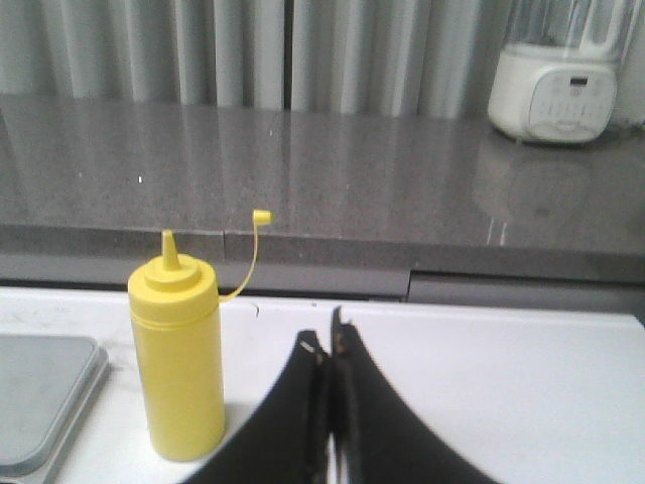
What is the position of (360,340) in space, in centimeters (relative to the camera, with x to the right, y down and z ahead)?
(0.9, 2.3, 10.5)

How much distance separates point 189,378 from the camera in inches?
14.37

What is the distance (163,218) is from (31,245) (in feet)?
0.502

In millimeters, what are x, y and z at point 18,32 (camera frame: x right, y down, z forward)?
(-661, -434, 1099)

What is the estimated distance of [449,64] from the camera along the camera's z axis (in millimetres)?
1114

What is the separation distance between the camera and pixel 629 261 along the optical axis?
584 mm

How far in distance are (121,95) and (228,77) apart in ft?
0.884

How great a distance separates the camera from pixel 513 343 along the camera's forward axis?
0.570m

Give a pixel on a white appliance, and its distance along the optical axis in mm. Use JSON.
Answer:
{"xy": [554, 93], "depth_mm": 891}

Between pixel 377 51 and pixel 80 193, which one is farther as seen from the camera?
pixel 377 51

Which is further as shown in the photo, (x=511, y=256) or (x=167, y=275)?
(x=511, y=256)

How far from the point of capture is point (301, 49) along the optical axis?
3.578 feet

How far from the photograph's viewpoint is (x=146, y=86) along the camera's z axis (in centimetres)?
114.0

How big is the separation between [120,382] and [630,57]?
1.111m

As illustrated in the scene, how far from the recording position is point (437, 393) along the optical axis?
49.7cm

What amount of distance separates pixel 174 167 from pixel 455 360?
1.607 feet

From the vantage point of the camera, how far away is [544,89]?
88.9 cm

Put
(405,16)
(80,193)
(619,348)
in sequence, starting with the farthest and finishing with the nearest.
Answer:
1. (405,16)
2. (80,193)
3. (619,348)
